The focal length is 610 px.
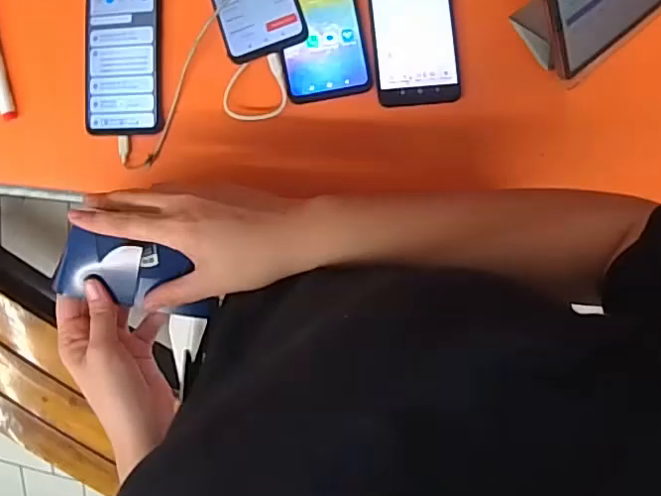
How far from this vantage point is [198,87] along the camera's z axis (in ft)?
1.691

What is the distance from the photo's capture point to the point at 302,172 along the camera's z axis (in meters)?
0.528

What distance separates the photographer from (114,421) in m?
0.391

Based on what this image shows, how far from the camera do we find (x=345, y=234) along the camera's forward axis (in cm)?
39.8

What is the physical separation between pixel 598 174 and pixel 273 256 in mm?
322

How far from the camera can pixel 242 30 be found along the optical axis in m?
0.500

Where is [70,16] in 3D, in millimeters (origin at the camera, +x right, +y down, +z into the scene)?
(-243, -211, 501)

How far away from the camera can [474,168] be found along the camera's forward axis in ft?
1.733

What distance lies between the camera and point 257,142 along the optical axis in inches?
20.61

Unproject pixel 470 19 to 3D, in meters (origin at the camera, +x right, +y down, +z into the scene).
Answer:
(0.128, -0.200, 0.508)

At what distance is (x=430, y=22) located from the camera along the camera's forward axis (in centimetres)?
50.4

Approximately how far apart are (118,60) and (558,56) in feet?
1.286

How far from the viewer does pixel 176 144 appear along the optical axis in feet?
1.734

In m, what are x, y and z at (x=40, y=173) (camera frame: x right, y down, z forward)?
(-0.279, -0.065, 0.538)
